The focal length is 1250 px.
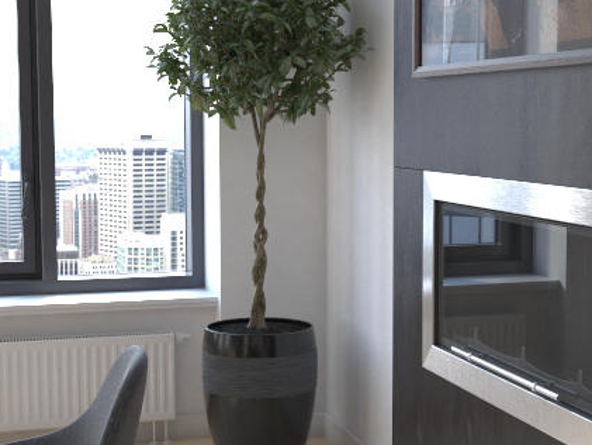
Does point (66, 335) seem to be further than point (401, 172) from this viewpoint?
Yes

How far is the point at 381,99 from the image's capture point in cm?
448

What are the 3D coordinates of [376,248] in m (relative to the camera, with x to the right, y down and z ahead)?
(0.30, 0.10, 4.58)

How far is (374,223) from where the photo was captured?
4.59m

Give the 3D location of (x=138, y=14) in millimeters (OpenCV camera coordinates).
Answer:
(-670, -887, 5403)

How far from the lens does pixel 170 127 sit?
5.48 meters

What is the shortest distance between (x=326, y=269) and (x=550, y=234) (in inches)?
108

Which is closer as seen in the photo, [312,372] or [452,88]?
[452,88]

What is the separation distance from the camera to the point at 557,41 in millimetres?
2412

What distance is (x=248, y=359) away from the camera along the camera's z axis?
4536mm

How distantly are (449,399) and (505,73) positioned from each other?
33.2 inches

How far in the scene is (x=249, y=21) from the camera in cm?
431

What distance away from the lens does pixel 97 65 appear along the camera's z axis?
17.6ft

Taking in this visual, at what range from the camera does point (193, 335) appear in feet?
17.2

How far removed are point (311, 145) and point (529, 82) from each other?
262 centimetres

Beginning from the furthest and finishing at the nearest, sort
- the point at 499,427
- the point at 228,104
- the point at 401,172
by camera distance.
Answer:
the point at 228,104
the point at 401,172
the point at 499,427

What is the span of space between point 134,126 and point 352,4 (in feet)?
3.91

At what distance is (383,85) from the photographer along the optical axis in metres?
4.46

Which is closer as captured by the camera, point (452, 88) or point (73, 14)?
point (452, 88)

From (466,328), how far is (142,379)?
3.11 feet

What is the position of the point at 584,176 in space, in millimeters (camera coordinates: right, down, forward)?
(550, -87, 2353)

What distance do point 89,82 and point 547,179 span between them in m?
3.23

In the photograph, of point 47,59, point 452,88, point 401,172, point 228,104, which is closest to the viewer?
point 452,88
